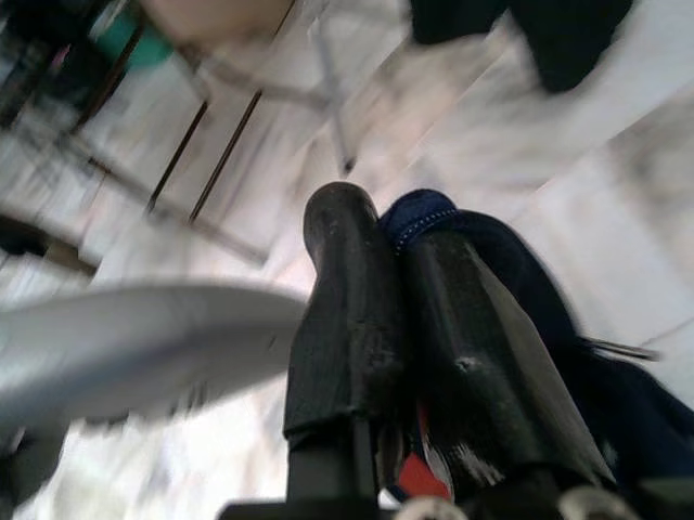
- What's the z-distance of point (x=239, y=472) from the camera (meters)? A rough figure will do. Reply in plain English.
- Point (x=239, y=472) has a depth from the camera of 0.96 meters.
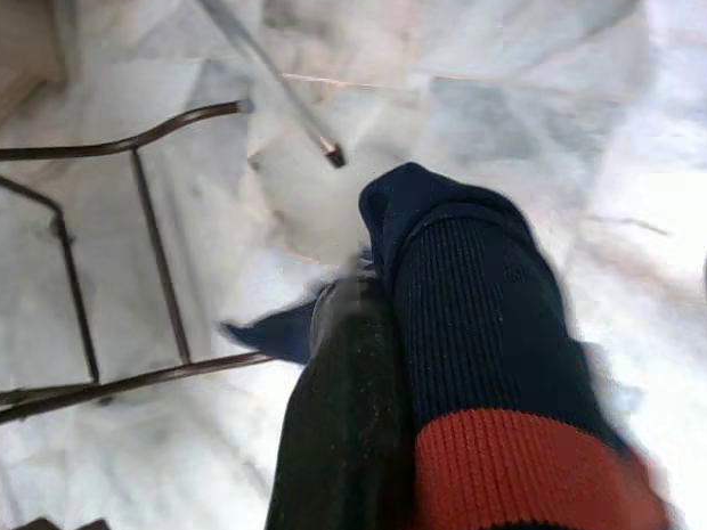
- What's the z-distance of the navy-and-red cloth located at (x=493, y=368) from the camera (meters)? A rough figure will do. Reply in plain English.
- The navy-and-red cloth located at (x=493, y=368) has a depth from the camera of 0.06 meters.
